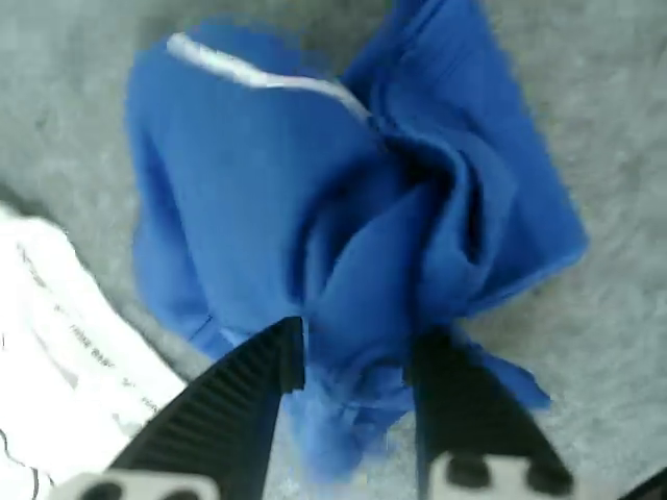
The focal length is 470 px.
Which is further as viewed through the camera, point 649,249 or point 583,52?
point 649,249

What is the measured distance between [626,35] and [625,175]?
0.056 m

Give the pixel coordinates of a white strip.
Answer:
[261, 73]

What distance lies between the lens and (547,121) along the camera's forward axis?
7.67 inches

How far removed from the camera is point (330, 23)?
0.186m

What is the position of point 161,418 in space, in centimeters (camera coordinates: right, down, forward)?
(-3.3, 3.2, 9.1)

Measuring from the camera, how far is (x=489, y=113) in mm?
187

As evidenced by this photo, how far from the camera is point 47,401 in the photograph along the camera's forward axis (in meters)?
0.233

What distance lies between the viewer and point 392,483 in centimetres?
25.2

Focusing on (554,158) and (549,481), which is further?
(554,158)

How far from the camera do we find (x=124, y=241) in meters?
0.216

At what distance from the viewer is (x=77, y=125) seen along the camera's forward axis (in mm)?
202

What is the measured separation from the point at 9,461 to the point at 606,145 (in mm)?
331

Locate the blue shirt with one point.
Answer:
(313,188)

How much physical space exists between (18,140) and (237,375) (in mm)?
169

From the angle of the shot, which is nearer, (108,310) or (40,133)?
(40,133)

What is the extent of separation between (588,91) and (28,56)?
230 mm

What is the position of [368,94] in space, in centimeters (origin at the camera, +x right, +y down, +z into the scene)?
(1.4, -6.0, 18.0)

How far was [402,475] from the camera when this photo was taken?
251mm
